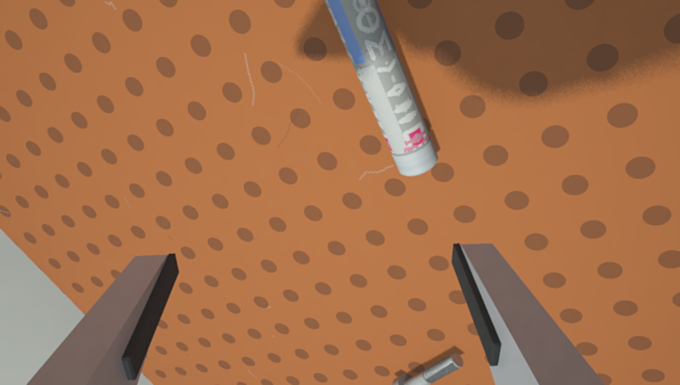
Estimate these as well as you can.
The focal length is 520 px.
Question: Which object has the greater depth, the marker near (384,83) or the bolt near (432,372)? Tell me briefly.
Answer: The bolt is the more distant one.

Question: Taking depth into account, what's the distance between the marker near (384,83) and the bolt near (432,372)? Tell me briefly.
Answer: That's roughly 16.8 centimetres.

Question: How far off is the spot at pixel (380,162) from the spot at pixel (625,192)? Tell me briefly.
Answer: It comes to 9.6 centimetres.

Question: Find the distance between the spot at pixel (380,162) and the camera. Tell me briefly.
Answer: 22.2 centimetres.

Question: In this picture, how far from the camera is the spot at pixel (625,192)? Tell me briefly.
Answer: 19.6 centimetres, roughly.

